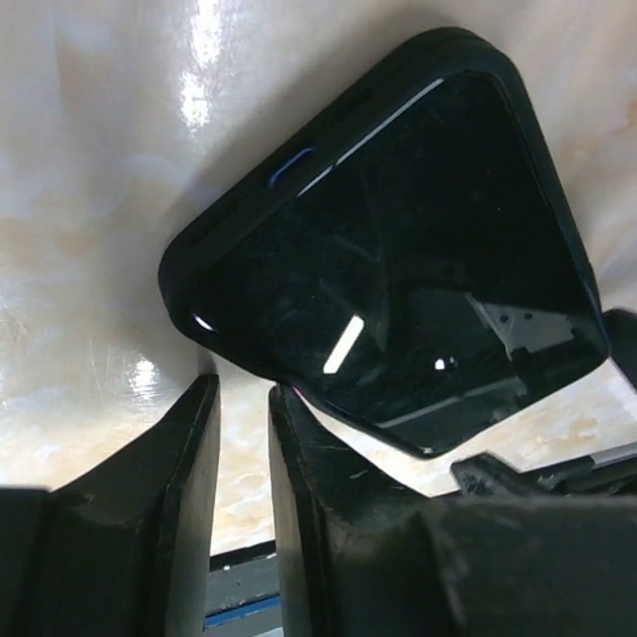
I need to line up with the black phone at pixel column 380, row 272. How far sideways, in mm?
Right by 31 millimeters
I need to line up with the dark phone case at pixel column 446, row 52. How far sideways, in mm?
Right by 34 millimeters
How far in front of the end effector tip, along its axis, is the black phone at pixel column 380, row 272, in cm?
0.7 centimeters
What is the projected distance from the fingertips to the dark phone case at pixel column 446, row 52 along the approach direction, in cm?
1.3 centimeters
